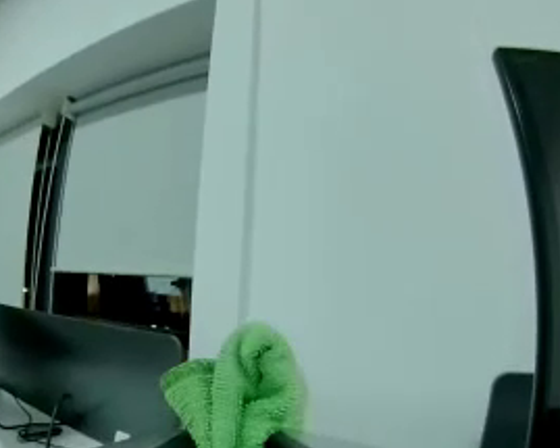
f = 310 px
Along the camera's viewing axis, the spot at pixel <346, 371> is 19.0 inches out.
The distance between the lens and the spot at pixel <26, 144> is 42.1 inches.
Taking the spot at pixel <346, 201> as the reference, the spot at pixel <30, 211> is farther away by 17.5 inches.
